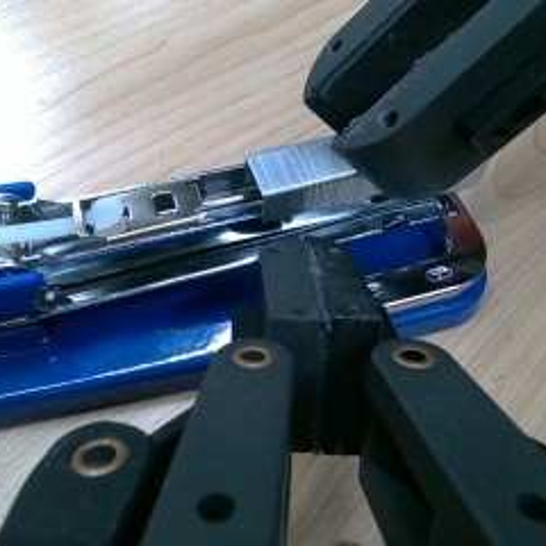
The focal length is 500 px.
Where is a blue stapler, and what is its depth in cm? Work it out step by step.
Location: (62, 301)
Endpoints: (111, 194), (140, 397)
Size in the image = sqrt((140 - 111)^2 + (397 - 194)^2) = 205 px
Real size ≈ 4.3 cm
Distance = focal length * real size / size in the image = 500 * 4.3 / 205 = 10.5 cm
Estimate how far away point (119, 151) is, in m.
0.153
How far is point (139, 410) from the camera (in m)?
0.108
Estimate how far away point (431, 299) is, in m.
0.117
